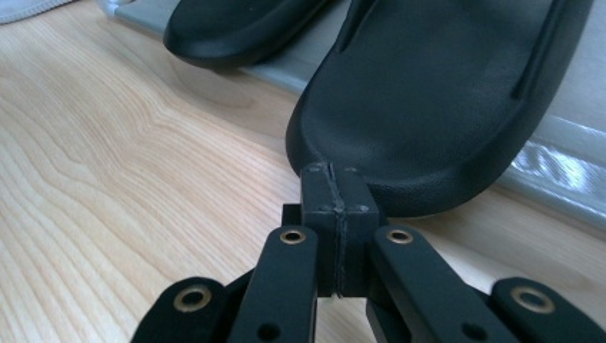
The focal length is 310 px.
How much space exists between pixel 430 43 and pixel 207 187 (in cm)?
12.8

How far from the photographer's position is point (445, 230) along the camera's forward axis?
0.13 meters

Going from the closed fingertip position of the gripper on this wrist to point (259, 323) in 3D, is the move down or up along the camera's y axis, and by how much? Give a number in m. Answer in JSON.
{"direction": "down", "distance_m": 0.017}

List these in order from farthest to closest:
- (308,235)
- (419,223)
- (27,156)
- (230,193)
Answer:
1. (27,156)
2. (230,193)
3. (419,223)
4. (308,235)

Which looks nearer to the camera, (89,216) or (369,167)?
(369,167)

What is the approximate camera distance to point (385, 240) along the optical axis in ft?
0.23

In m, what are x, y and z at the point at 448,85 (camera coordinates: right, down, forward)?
(0.054, -0.032, 0.114)

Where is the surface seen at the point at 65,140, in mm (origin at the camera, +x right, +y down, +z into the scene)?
(-161, -21, 210)

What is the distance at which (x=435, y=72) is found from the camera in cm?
12.2

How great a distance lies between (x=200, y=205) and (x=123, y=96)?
4.81 inches

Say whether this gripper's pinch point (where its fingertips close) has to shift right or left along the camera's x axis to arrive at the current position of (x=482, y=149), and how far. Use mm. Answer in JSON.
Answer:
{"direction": "right", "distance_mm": 56}

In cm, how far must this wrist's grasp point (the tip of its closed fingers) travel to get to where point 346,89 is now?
4.9

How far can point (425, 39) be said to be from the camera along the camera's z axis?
13.7 centimetres

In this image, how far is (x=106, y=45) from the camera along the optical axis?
0.877ft

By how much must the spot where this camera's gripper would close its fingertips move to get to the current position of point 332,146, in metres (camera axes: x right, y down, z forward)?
(0.002, -0.016, 0.003)

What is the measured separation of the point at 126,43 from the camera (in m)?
0.26

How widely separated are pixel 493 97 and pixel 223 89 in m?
0.16

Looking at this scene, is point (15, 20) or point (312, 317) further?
point (15, 20)

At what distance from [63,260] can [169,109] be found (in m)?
0.10

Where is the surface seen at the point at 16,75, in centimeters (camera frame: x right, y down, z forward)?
(-24.8, -8.4, 26.9)

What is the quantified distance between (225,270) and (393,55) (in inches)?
4.85

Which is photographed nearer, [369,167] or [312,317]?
[312,317]

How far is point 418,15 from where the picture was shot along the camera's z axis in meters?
0.15

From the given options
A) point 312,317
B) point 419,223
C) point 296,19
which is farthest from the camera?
point 296,19

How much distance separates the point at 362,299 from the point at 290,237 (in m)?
0.07

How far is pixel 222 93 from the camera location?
0.668 feet

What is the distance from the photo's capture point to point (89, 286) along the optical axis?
0.15m
